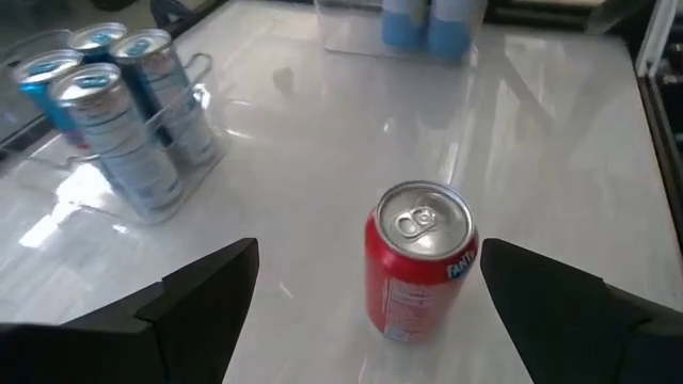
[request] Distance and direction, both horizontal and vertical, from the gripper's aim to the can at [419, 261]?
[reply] 3.0 cm right / 4.2 cm down
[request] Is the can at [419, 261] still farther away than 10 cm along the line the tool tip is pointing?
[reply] no
